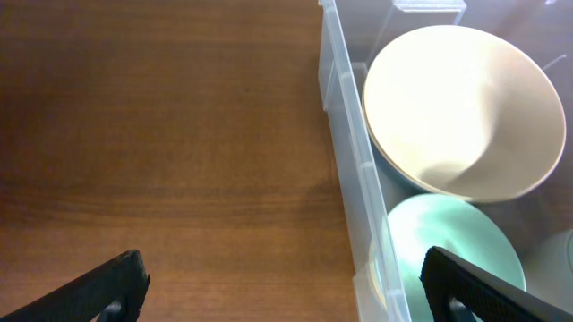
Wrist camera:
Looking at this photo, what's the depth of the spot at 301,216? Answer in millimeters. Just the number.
321

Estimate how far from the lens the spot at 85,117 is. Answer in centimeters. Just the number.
36.5

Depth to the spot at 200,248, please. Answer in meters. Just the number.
0.301

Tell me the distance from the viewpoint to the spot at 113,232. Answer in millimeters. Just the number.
303

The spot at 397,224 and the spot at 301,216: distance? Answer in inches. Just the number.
3.9

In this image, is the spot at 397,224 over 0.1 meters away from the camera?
Yes

